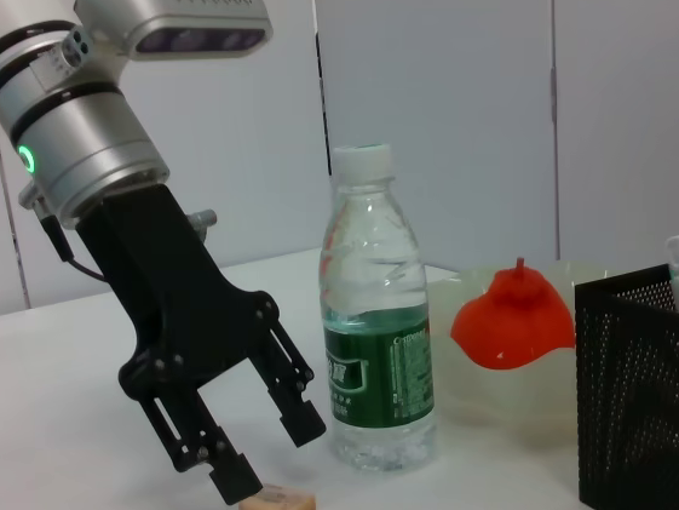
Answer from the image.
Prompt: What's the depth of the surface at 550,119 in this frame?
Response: ~67.2 centimeters

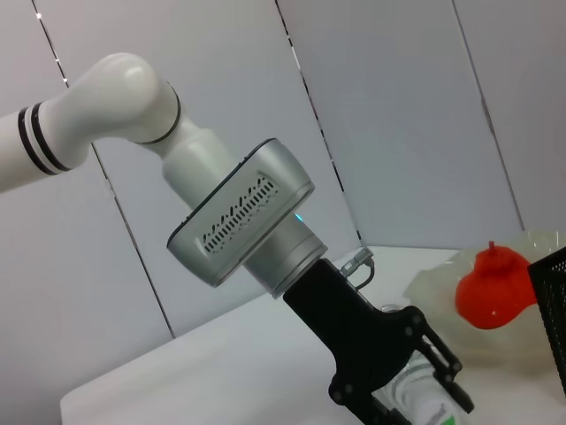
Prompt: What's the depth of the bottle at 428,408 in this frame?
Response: ~39.4 centimeters

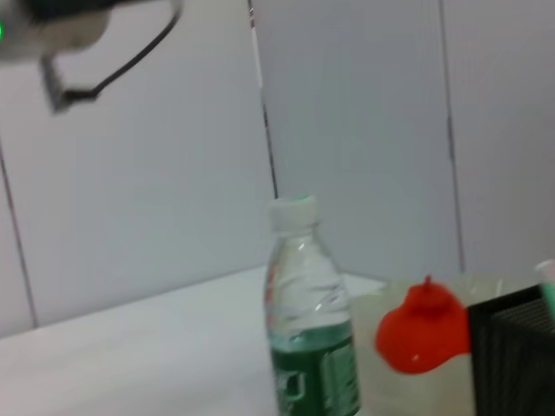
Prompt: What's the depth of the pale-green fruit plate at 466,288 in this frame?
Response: ~59.3 centimeters

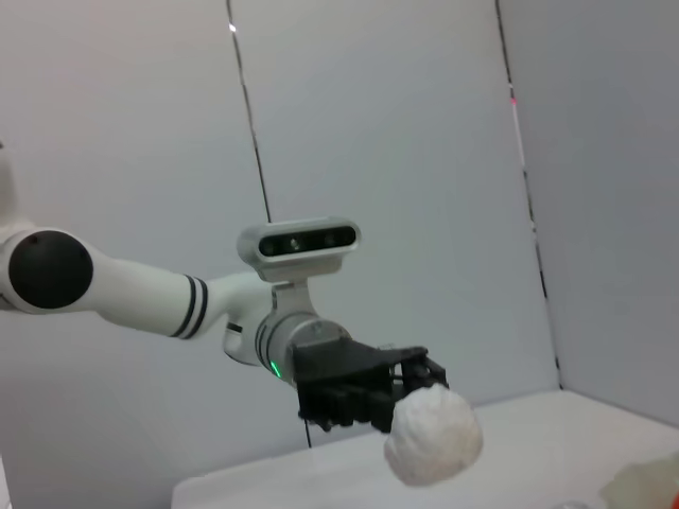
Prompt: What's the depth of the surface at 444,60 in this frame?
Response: ~100.7 centimeters

